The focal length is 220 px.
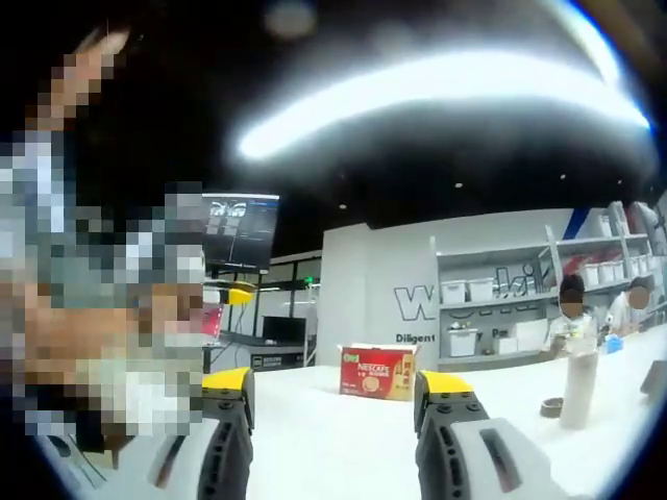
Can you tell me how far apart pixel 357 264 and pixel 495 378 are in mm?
2526

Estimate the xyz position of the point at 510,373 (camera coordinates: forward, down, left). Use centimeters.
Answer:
(69.4, 47.8, -80.8)

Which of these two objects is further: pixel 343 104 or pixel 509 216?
pixel 509 216

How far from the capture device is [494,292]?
226.3 cm

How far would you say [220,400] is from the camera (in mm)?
73

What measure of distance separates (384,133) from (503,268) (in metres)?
2.195

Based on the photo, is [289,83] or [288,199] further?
[288,199]

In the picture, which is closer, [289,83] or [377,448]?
[377,448]

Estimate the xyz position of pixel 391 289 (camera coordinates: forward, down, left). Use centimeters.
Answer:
(299.9, 26.6, -78.3)

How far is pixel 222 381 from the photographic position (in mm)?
89

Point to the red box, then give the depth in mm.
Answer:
[378, 373], 634 mm

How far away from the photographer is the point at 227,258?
82.1 centimetres

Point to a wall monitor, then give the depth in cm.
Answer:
[240, 230], 85.4 cm

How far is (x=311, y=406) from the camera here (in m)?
0.525

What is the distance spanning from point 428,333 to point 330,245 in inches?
76.44

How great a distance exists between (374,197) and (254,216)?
2.153 metres

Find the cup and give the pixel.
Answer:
(578, 389)

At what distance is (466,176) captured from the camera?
6.827ft

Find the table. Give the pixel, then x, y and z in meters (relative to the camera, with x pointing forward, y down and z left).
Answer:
[313,438], at (0.334, 0.324, 0.042)

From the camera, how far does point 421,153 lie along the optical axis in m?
1.948

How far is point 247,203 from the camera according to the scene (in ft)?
2.903
